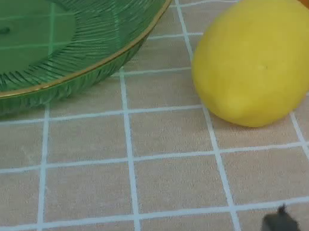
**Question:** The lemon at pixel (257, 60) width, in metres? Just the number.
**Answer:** 0.061

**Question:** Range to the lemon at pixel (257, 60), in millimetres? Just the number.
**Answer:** 268

